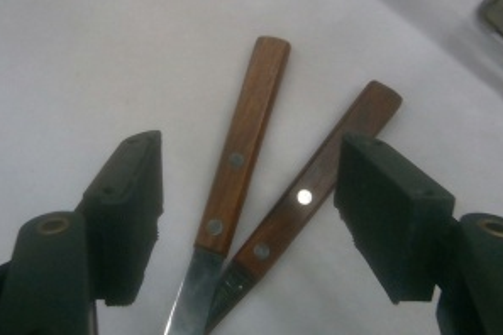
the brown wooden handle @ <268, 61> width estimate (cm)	1.4
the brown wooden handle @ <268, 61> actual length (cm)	9.6
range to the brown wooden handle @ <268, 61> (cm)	16.3
